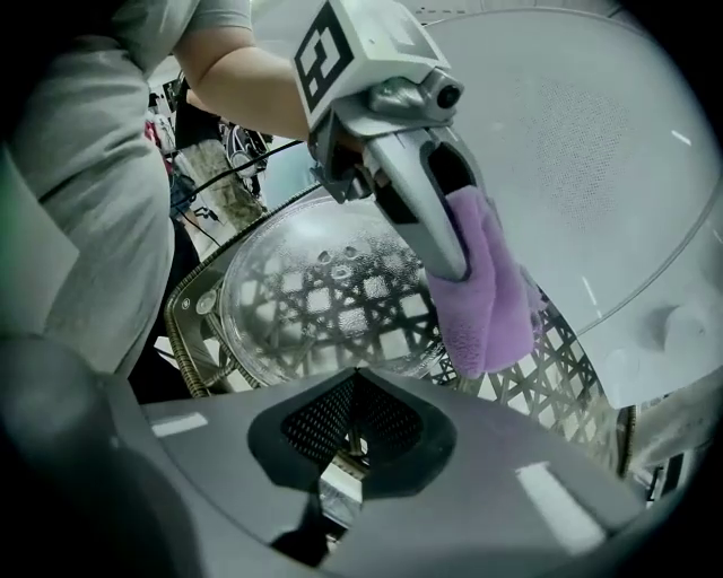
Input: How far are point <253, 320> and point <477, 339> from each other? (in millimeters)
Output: 199
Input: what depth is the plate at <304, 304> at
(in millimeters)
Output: 166
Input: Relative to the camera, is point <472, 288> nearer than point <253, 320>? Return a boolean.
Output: True
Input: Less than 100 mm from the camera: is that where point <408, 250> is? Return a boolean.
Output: False
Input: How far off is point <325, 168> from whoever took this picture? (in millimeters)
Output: 113
